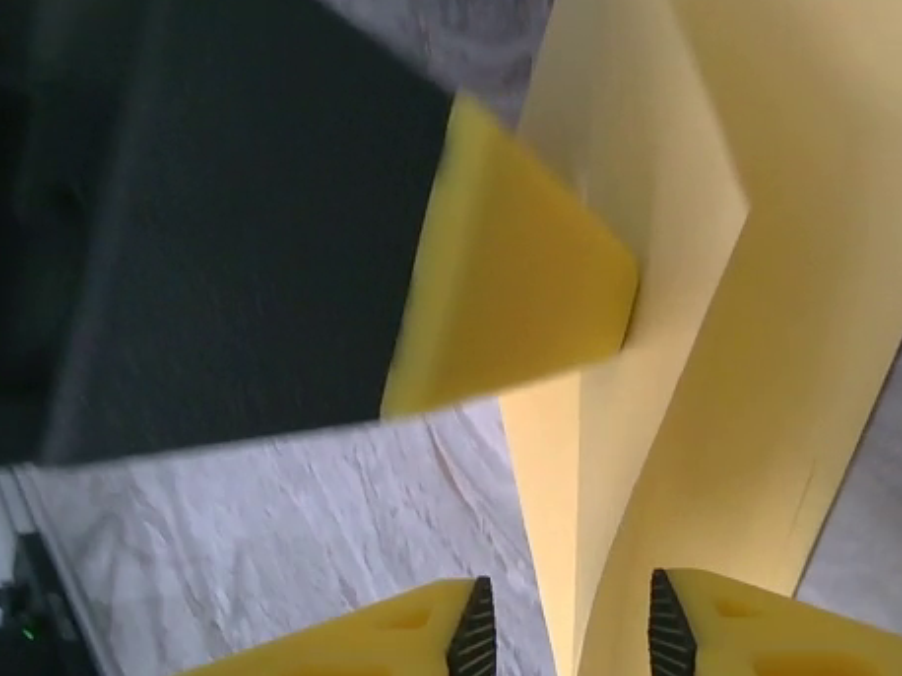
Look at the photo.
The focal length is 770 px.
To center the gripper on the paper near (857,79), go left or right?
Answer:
right
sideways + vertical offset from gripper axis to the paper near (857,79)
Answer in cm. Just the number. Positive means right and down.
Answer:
[4.3, -5.5]
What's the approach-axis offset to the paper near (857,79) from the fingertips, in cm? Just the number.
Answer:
4.8
